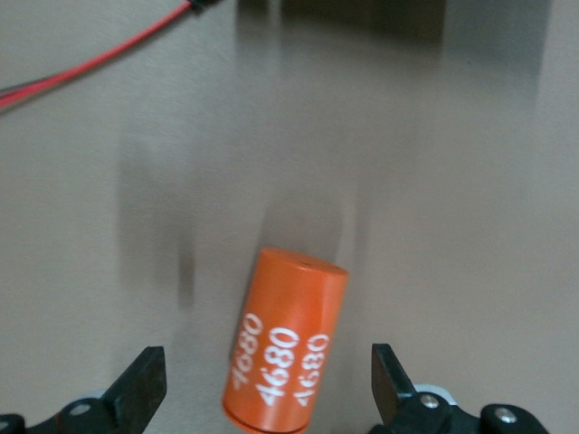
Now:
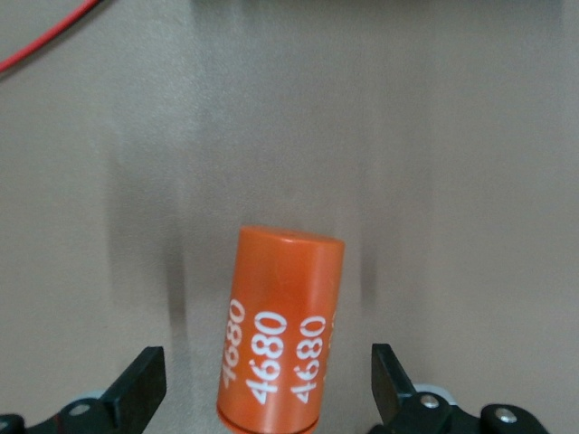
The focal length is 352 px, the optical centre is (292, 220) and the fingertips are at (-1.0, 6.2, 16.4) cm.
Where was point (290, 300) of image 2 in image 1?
[301, 319]
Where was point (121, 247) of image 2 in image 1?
[132, 245]
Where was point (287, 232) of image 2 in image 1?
[301, 260]
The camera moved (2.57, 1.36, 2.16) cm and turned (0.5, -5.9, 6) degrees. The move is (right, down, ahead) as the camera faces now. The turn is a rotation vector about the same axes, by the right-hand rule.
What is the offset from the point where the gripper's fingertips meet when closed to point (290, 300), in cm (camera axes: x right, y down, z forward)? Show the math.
Match in image 1: (301, 319)
Lens distortion: small
Without the rotation = (301, 319) rotated by (-0.5, 5.9, -6) degrees = (348, 320)
Shift in x = 348 - 290 = 58 px
Pixels from centre = 348 - 292 = 56 px
Depth = (focal length * move right - pixels from centre * move ahead) / shift = (352 * 2.57 - 56 * 2.16) / 58 = (904.64 - 120.96) / 58 = 783.68 / 58 = 13.5 cm
Right of the camera = (x - centre x) * depth / focal length = (290 - 292) * 13.5 / 352 = -0.1 cm
Down from the camera = (y - centre y) * depth / focal length = (300 - 220) * 13.5 / 352 = 3.1 cm
From the fingertips = (right, down, depth) - fingertips = (-0.1, 3.1, 13.5) - (-1.0, 6.2, 16.4) = (0.9, -3.1, -2.9) cm
Would the fingertips close on that exact spot? no
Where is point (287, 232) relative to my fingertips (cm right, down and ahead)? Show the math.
Match in image 1: (301, 260)
Lens distortion: small
Without the rotation = (301, 260) rotated by (-0.5, 5.9, -6) degrees = (342, 260)
Shift in x = 342 - 287 = 55 px
Pixels from centre = 342 - 292 = 50 px
Depth = (focal length * move right - pixels from centre * move ahead) / shift = (352 * 2.57 - 50 * 2.16) / 55 = (904.64 - 108) / 55 = 796.64 / 55 = 14.5 cm
Right of the camera = (x - centre x) * depth / focal length = (287 - 292) * 14.5 / 352 = -0.2 cm
Down from the camera = (y - centre y) * depth / focal length = (232 - 220) * 14.5 / 352 = 0.5 cm
From the fingertips = (right, down, depth) - fingertips = (-0.2, 0.5, 14.5) - (-1.0, 6.2, 16.4) = (0.8, -5.7, -1.9) cm
Would the fingertips close on that exact spot? no
